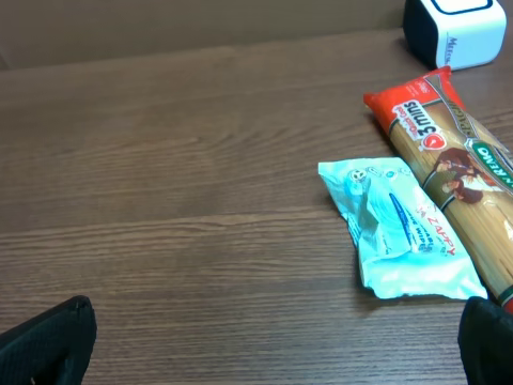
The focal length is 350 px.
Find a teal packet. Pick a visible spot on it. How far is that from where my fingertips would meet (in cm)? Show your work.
Where the fingertips would meet: at (267, 316), depth ≈ 9.5 cm
Teal packet: at (415, 260), depth ≈ 23.4 cm
Ahead = object depth - fingertip depth = 23.4 - 9.5 = 13.9 cm
Right of the fingertips ≈ 9.9 cm
Down from the fingertips ≈ 1.1 cm
Total distance = √(ahead² + right² + down²) = √(13.9² + 9.9² + 1.1²) = 17.1 cm
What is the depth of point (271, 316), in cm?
24.1
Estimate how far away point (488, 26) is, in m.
0.414
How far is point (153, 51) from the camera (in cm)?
62.1
